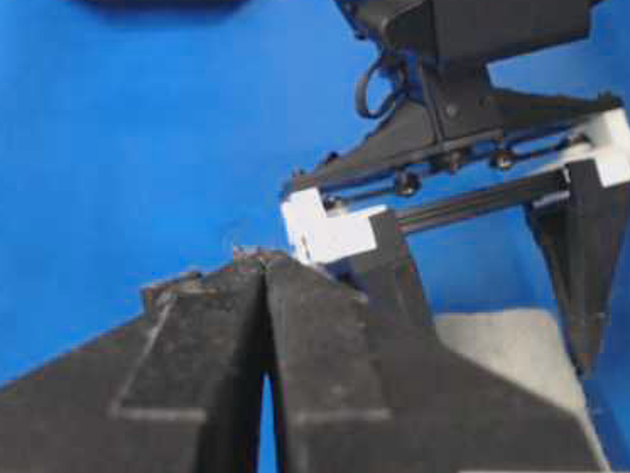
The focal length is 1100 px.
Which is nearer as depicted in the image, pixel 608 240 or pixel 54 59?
pixel 608 240

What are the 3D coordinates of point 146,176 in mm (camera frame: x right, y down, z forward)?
(-92, -33, 595)

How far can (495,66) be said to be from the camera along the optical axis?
711 mm

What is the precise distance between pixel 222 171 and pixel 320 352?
0.505 m

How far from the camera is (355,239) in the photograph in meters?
0.411

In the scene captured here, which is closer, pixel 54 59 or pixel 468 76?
pixel 468 76

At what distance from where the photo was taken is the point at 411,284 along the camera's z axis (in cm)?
41.4

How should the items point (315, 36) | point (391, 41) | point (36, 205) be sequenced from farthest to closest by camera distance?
point (315, 36), point (36, 205), point (391, 41)

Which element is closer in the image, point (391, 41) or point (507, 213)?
point (391, 41)

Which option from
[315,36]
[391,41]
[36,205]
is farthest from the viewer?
[315,36]

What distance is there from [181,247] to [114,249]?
1.33 inches

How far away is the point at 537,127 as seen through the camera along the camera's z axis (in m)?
0.425

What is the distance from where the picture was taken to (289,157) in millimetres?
618

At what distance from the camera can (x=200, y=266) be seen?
54.3 centimetres

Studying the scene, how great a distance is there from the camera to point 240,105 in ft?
2.150

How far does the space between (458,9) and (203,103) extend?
0.294 metres

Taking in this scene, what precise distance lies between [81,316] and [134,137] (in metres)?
0.146

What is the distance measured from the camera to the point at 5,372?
18.92 inches

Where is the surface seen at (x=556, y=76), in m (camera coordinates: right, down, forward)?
(0.154, -0.102, 0.704)

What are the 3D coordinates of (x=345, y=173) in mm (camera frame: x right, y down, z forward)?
(12, -24, 421)

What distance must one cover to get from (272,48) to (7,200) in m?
0.217

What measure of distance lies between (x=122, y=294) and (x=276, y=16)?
288 mm

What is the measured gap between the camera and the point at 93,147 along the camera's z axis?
613 mm
